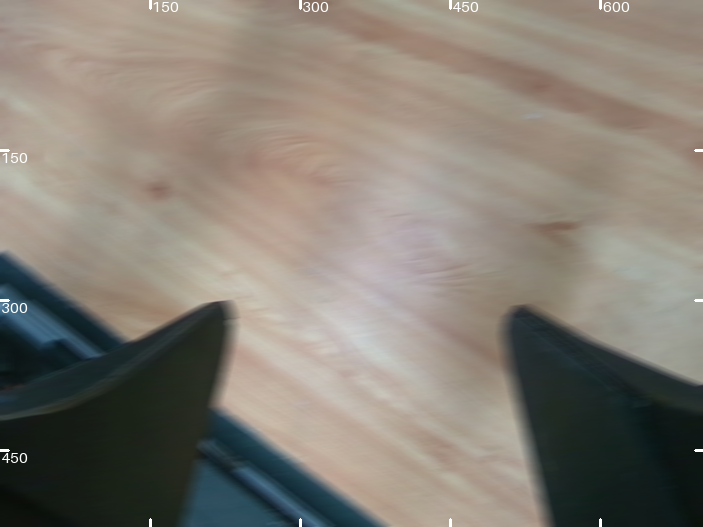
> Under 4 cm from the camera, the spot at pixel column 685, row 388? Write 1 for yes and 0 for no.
0
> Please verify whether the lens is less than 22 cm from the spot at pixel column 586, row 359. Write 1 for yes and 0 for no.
1
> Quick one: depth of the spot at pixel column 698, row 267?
21.8 cm
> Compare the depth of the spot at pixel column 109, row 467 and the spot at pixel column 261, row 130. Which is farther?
The spot at pixel column 261, row 130
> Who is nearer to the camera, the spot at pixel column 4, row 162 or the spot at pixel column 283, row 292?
The spot at pixel column 283, row 292
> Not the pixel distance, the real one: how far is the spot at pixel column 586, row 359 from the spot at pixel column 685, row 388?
1.8 cm
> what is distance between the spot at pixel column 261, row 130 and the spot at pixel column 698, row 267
25.5 cm
